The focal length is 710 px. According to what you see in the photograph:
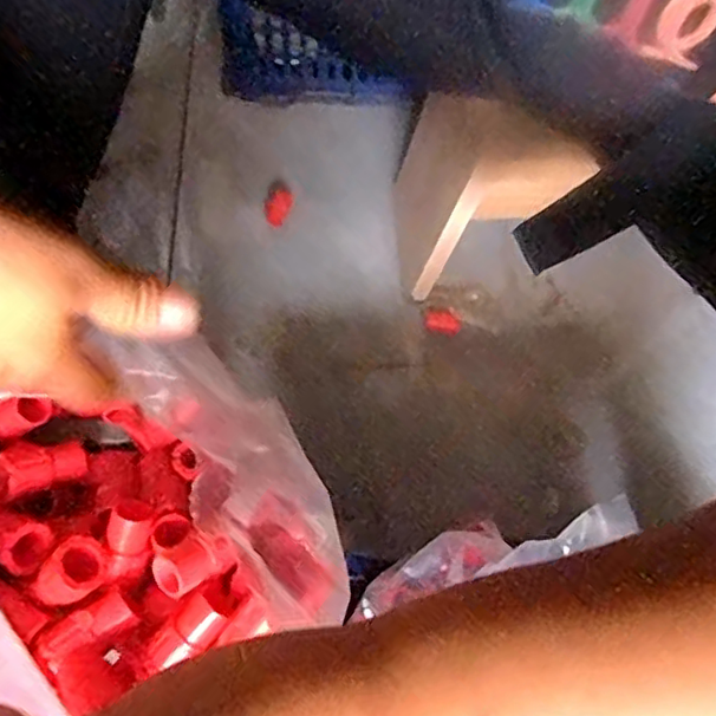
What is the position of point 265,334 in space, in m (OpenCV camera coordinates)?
(-0.101, -0.025, 0.773)

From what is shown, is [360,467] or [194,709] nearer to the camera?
[194,709]

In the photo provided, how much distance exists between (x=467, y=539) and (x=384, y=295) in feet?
1.448

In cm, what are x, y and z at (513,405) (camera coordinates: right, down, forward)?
(15.3, 4.7, 70.4)

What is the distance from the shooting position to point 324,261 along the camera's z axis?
32.16 inches

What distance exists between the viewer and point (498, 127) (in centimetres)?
49.3

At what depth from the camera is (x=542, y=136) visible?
1.620 feet

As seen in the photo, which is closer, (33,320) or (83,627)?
(33,320)

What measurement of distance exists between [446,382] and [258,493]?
437 mm

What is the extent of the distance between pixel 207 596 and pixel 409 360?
0.447 m

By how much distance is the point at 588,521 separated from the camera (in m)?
0.374

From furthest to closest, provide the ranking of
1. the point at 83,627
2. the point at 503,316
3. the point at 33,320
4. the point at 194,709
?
the point at 503,316 → the point at 83,627 → the point at 33,320 → the point at 194,709

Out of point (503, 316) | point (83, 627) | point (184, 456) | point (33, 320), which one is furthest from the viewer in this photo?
point (503, 316)

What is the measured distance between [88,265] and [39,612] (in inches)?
6.72

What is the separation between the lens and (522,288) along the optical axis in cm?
74.4

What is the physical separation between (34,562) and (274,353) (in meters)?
0.443

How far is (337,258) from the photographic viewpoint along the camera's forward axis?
0.817m

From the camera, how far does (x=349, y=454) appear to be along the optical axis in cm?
67.8

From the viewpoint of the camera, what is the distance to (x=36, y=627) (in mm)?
311

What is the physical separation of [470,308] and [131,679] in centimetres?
52.0

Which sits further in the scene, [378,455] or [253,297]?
[253,297]

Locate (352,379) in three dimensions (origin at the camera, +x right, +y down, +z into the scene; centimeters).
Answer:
(-0.5, 2.2, 73.2)

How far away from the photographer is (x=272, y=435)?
0.988ft
